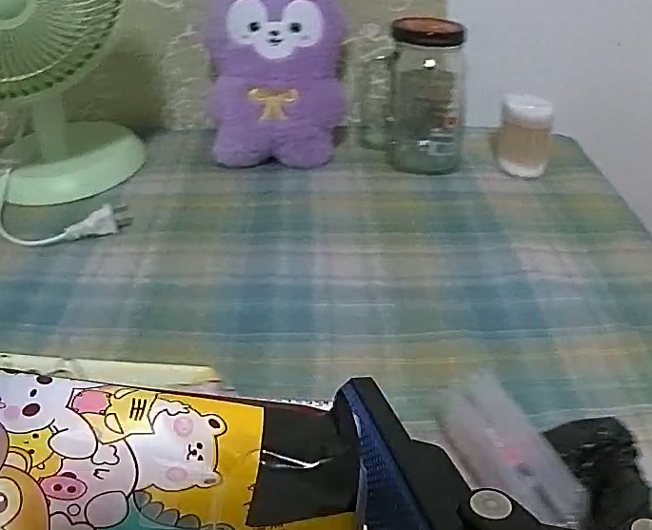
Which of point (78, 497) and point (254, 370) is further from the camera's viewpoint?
point (254, 370)

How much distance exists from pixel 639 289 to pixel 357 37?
38.8cm

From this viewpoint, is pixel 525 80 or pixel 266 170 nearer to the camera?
pixel 266 170

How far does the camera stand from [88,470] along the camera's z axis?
9.0 cm

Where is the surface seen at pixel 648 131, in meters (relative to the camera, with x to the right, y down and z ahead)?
(0.439, -0.162, 0.679)

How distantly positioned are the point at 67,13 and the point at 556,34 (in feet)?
1.73

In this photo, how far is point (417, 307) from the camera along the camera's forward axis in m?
0.41

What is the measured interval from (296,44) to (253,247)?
0.21 meters

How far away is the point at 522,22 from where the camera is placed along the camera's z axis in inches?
23.77

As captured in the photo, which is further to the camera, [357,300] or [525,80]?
[525,80]

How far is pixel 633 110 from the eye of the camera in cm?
66.4

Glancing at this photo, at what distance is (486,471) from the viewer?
0.27 metres

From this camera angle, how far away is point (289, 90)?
536mm

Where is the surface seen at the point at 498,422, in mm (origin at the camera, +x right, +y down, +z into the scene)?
(88, 76, 275)

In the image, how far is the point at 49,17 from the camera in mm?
396

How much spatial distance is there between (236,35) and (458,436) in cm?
41.5

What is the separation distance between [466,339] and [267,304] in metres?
0.14

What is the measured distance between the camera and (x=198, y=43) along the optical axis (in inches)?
23.82

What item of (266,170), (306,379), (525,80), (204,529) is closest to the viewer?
(204,529)

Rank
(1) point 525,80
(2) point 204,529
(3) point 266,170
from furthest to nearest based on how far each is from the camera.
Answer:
(1) point 525,80 → (3) point 266,170 → (2) point 204,529

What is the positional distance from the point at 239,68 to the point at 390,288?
0.872ft

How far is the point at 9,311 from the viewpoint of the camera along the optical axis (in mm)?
381

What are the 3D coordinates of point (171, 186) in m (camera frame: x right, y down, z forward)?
(-0.146, -0.074, 0.541)
